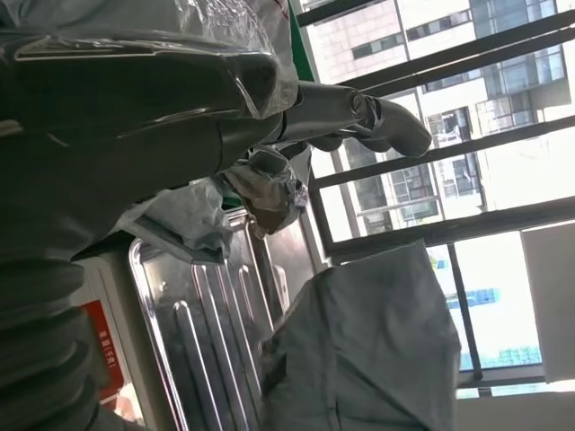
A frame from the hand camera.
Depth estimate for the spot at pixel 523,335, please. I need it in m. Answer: 2.450 m.
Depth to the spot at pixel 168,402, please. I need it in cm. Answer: 30.2 cm.
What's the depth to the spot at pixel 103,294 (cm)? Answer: 28.0 cm.
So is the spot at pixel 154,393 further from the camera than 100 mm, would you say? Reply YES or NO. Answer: YES.
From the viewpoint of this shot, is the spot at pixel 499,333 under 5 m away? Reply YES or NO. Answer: YES.
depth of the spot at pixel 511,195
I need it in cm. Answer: 226.4 cm.
